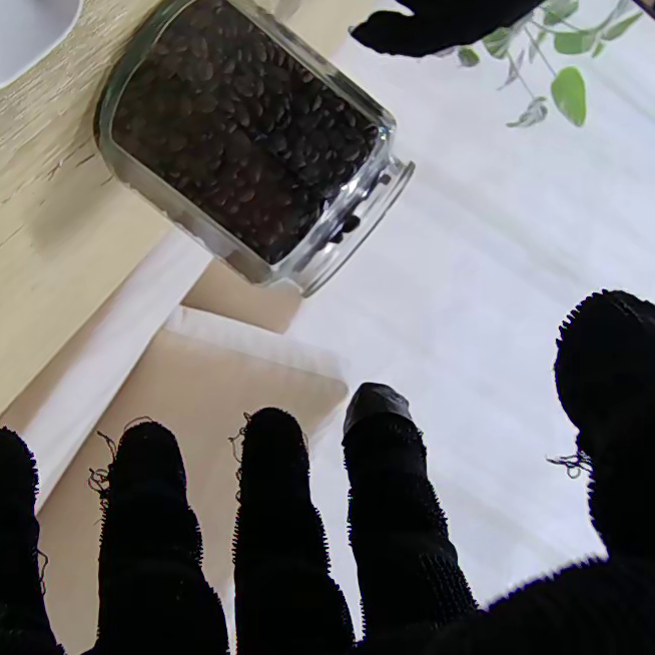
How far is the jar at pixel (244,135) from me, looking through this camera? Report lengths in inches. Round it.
10
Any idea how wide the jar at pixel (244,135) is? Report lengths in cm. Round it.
14
